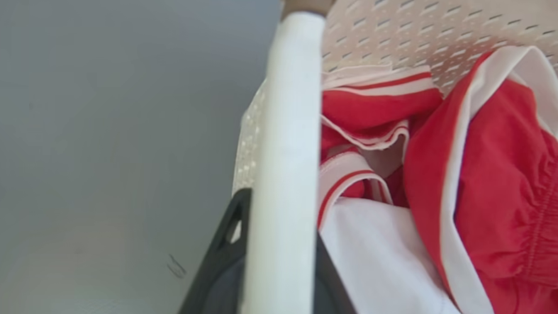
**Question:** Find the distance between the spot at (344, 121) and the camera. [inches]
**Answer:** 7.1 in.

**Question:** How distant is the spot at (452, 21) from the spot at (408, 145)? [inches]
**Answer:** 2.3 in.

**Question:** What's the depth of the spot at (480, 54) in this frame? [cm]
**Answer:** 18.5 cm.

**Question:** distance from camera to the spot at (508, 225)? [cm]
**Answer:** 15.3 cm.

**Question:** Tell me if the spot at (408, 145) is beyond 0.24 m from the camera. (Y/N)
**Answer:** N.

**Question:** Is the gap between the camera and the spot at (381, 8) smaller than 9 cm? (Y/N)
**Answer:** N.

